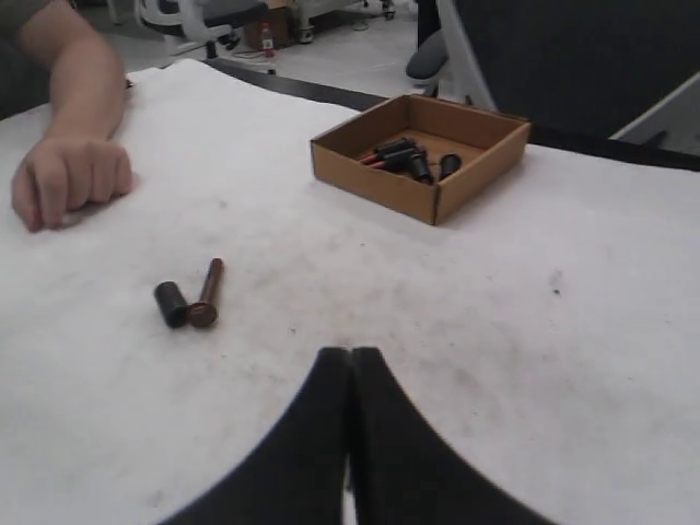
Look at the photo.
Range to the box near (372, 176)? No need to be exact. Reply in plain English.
I'd estimate 48cm.

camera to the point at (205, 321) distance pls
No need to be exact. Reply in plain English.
Depth: 37cm.

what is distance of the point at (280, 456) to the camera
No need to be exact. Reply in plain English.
7cm.

